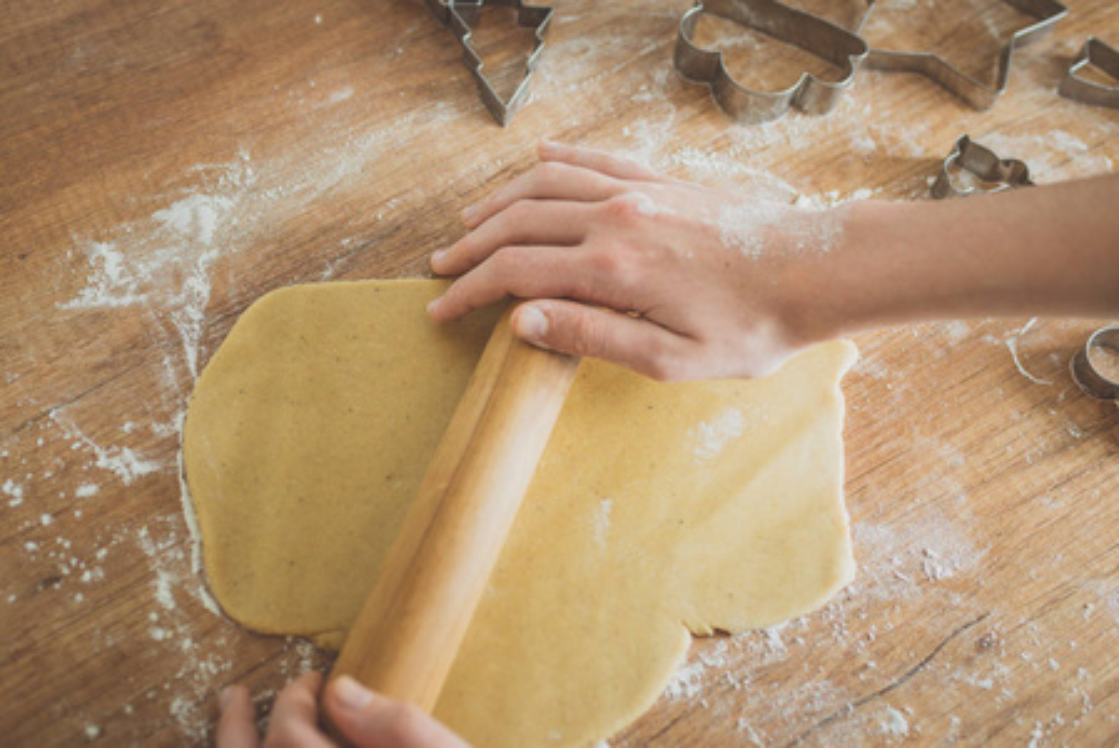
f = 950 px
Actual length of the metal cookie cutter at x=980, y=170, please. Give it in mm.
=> 48
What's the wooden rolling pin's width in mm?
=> 35
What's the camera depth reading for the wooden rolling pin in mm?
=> 358
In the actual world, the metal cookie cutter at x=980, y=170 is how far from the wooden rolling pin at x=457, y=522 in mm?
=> 362
